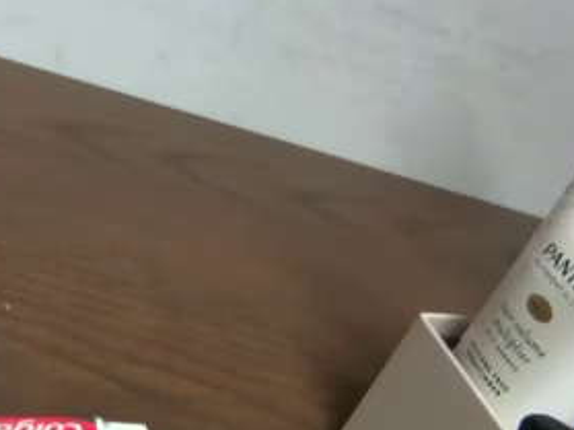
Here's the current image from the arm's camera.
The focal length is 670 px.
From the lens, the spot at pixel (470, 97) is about 64.9 cm away.
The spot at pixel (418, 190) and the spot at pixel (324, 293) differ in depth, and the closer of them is the spot at pixel (324, 293).
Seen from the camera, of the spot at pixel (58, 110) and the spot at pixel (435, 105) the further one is the spot at pixel (435, 105).
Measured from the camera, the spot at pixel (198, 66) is 59.7 cm away.
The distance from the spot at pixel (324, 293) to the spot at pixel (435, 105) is 27.0 cm.
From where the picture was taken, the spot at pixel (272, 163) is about 59.3 cm away.
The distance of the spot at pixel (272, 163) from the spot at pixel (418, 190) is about 15.8 cm.
